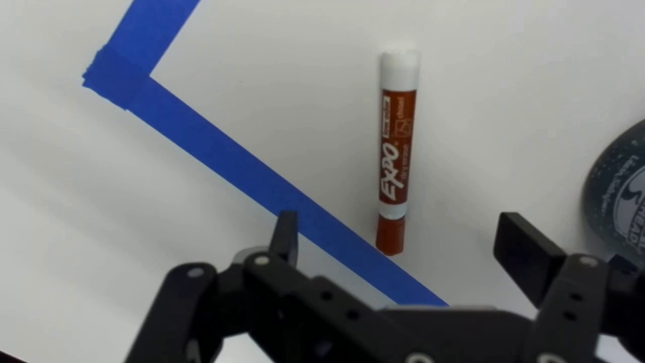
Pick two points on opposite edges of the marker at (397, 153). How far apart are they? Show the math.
Physical span ~ 11.8 cm
Edges: (395, 254), (400, 52)
Apparent span = sqrt((400 - 395)**2 + (254 - 52)**2) = 202 px
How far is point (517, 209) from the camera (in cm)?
22.7
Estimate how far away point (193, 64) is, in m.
0.19
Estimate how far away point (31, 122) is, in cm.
19.7
